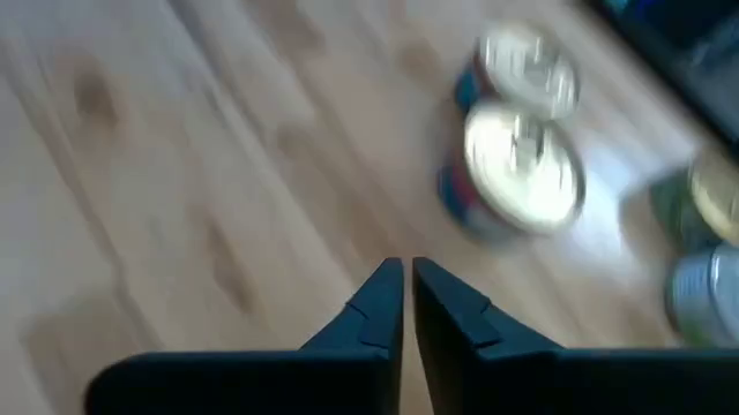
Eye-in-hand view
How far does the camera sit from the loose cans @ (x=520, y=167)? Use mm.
The loose cans @ (x=520, y=167) sits 229 mm from the camera.
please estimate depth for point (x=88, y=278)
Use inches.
In camera coordinates, point (x=88, y=278) has a depth of 6.8 in.
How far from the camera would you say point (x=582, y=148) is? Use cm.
Point (x=582, y=148) appears at a camera distance of 31.9 cm.
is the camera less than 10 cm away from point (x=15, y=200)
nope
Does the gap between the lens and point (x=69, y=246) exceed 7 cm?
yep
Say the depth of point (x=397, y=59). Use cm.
Seen from the camera, point (x=397, y=59) lies at a depth of 29.7 cm.
